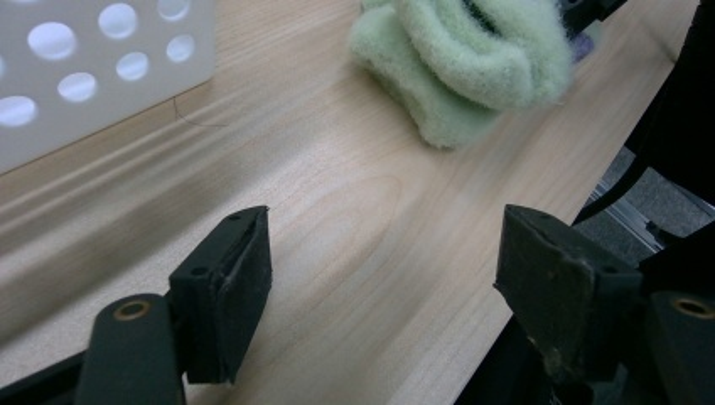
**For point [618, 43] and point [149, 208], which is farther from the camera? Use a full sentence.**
In this photo, of point [618, 43] and point [149, 208], the more distant one is point [618, 43].

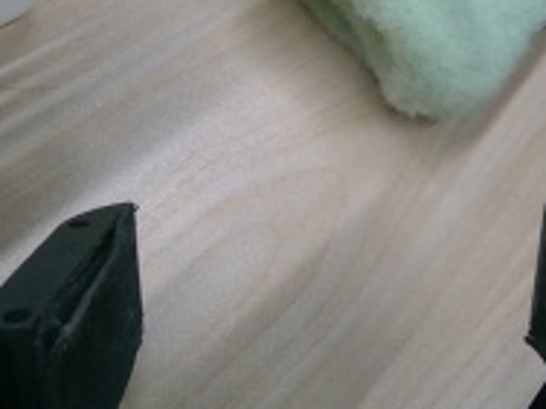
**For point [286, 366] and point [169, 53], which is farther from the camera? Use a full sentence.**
In this photo, of point [286, 366] and point [169, 53], the more distant one is point [169, 53].

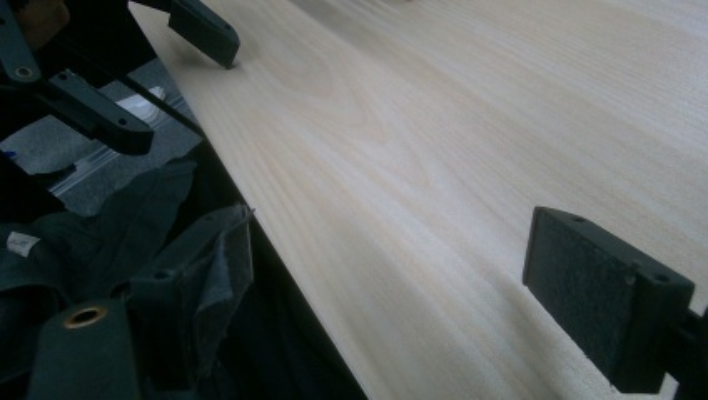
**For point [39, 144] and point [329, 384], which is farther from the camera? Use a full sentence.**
In this photo, of point [39, 144] and point [329, 384], the more distant one is point [39, 144].

